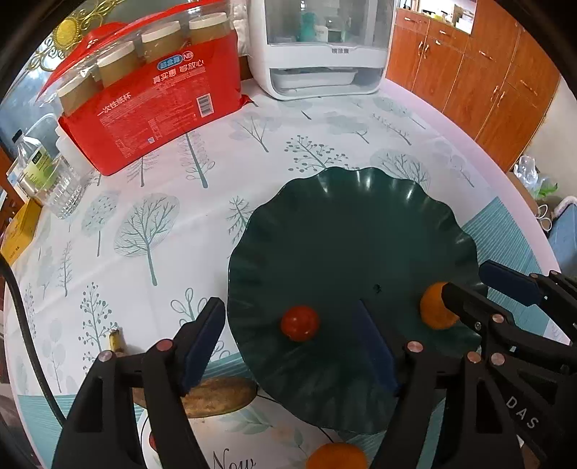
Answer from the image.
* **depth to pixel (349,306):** 0.171 m
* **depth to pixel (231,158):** 0.266 m
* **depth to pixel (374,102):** 0.342 m
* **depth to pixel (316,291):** 0.177 m
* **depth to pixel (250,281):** 0.170 m
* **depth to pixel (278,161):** 0.259 m
